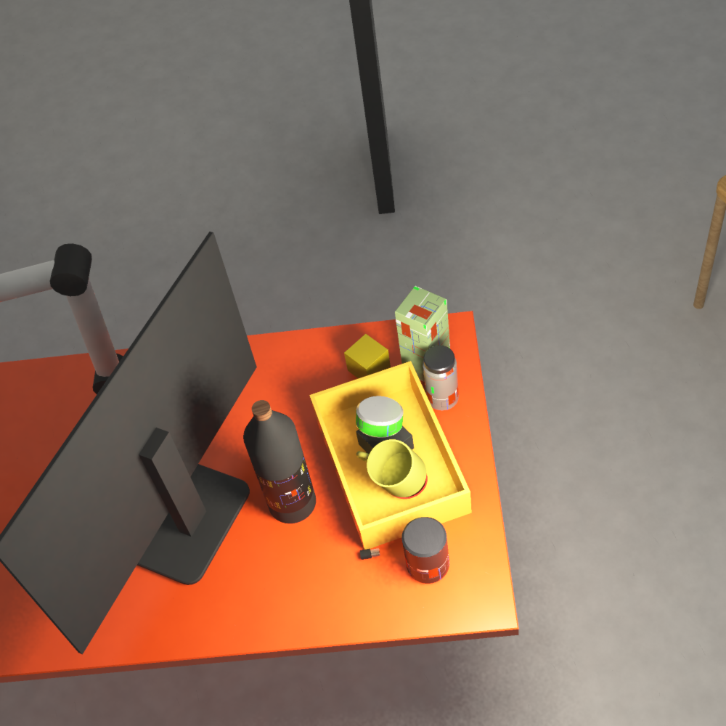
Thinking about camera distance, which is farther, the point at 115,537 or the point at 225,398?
the point at 225,398

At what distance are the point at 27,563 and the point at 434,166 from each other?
7.213 feet

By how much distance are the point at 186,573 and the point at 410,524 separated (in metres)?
0.414

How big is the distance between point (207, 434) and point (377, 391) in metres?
0.335

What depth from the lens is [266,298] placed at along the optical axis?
318.5 centimetres

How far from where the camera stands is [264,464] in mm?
1794

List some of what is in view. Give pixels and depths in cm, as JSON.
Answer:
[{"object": "cube", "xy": [366, 357], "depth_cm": 208.4}, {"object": "jar", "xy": [441, 377], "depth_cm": 197.3}]

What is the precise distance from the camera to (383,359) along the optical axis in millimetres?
2099

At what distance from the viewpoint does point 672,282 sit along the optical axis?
10.032ft

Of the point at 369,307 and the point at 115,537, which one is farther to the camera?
the point at 369,307

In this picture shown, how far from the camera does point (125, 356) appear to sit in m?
1.636

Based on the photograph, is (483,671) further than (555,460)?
No

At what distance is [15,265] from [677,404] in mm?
2004

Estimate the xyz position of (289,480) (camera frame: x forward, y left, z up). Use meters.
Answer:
(1.844, 0.124, -0.198)

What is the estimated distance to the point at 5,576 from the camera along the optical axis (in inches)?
77.17

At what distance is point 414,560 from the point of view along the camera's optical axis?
1.797 metres

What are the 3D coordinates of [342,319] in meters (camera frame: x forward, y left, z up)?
(3.108, 0.059, 0.123)

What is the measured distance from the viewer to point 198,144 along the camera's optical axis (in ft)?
11.827
